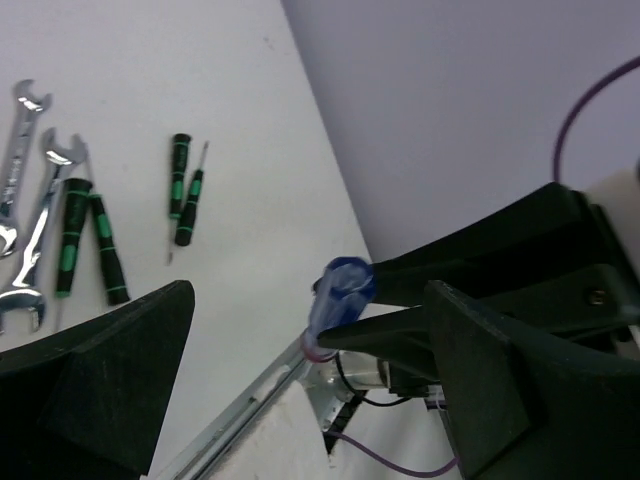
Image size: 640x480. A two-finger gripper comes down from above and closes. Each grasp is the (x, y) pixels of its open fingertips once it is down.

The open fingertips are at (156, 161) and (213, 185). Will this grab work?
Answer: Yes

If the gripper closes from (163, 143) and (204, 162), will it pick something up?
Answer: No

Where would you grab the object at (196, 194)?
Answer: [[161, 184], [204, 199]]

